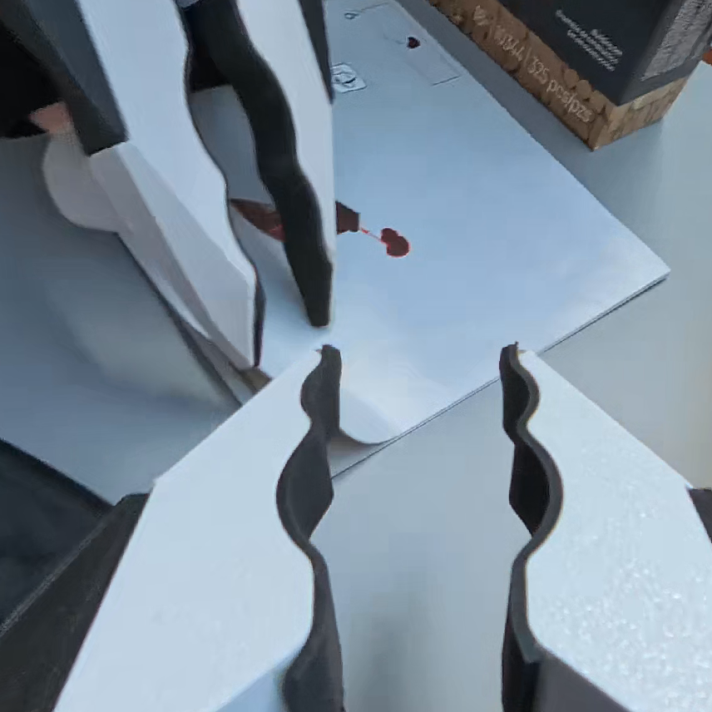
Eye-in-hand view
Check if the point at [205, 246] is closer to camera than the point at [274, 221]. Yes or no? yes
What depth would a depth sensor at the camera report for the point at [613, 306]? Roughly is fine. 25 cm
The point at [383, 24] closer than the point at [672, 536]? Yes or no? no
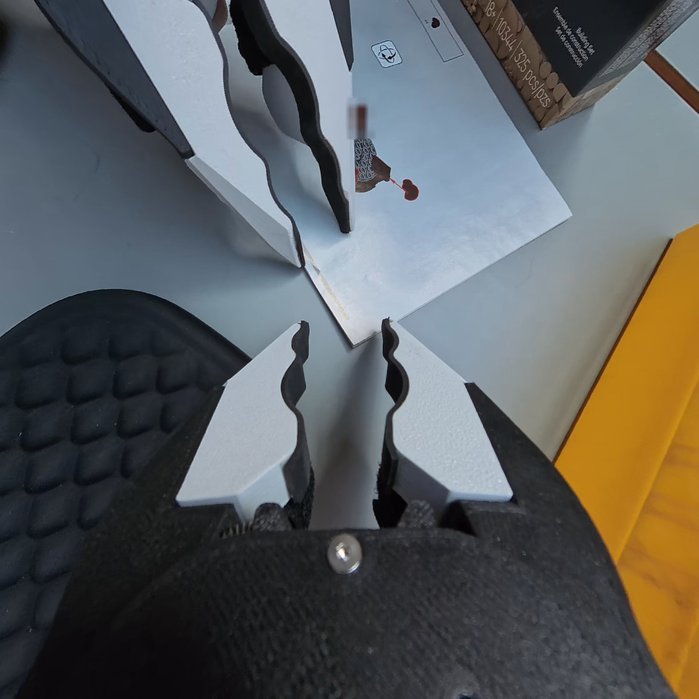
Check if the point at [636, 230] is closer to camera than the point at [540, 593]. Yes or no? no
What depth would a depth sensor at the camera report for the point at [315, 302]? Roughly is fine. 16 cm
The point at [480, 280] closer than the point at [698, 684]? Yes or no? no
